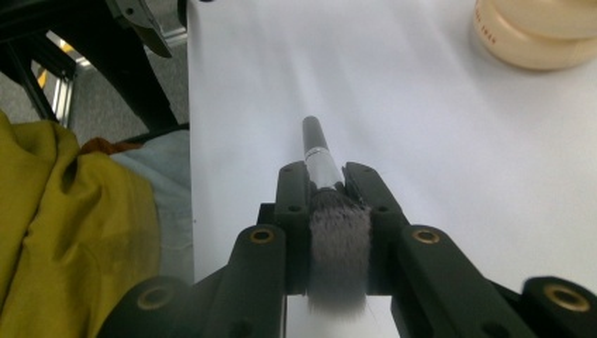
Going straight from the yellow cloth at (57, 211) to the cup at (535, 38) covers 15.9 inches.
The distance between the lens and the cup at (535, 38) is 8.8 inches.
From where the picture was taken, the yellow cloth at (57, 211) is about 10.1 inches away.
